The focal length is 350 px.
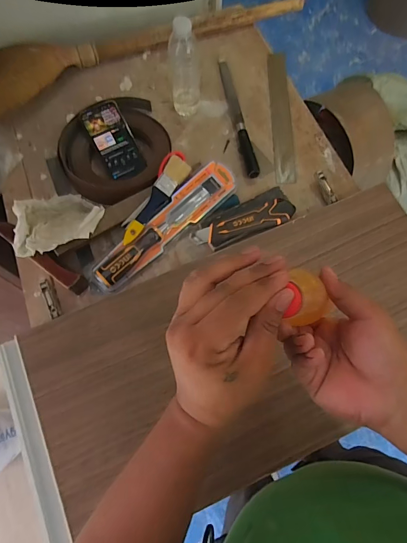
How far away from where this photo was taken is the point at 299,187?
69.6cm

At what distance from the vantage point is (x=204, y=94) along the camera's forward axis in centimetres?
77.2

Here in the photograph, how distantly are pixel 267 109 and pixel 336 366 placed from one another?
62.8 centimetres

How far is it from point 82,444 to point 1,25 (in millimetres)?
896

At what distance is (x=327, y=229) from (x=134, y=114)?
17.27 inches

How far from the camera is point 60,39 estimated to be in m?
0.872

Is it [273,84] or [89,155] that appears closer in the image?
[89,155]

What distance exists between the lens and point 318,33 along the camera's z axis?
193.3 centimetres

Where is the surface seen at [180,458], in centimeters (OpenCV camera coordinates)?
(-1.8, 14.4, 27.2)

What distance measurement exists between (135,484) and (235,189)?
20.20 inches

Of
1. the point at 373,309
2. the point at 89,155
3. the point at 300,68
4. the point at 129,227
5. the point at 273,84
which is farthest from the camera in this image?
the point at 300,68

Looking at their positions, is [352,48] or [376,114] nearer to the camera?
[376,114]

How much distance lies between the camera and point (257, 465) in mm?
522

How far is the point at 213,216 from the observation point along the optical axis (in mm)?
653

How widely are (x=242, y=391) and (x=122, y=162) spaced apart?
0.566m

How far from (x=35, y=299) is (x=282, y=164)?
534 mm

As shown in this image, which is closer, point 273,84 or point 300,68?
point 273,84

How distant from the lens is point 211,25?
82.9cm

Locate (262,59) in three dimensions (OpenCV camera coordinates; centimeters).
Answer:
(13.6, -49.0, 81.6)

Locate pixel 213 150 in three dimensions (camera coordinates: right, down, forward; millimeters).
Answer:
(20, -248, 722)

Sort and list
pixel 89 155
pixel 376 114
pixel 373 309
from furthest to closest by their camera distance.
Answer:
pixel 376 114
pixel 89 155
pixel 373 309

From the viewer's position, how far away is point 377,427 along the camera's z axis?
28.4cm

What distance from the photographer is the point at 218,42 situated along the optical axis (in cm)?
83.4
